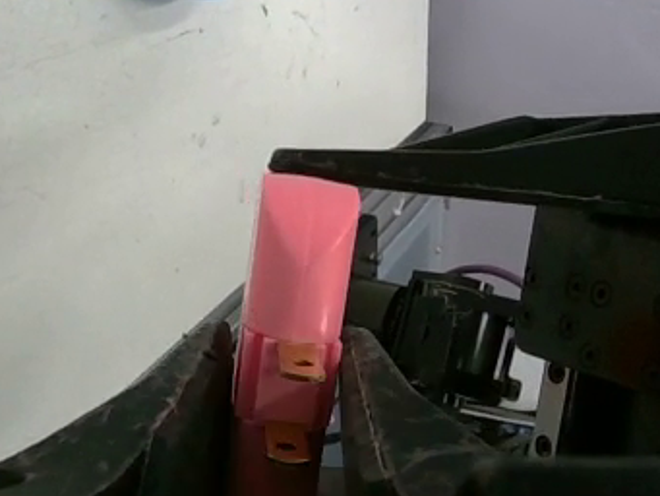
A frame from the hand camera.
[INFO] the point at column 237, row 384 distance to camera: 0.12m
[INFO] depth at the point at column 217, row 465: 0.12m
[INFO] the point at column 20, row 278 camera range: 0.30m
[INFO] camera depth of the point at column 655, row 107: 0.68m
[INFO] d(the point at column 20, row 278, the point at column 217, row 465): 0.21m
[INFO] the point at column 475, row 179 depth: 0.15m
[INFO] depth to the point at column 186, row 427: 0.10m
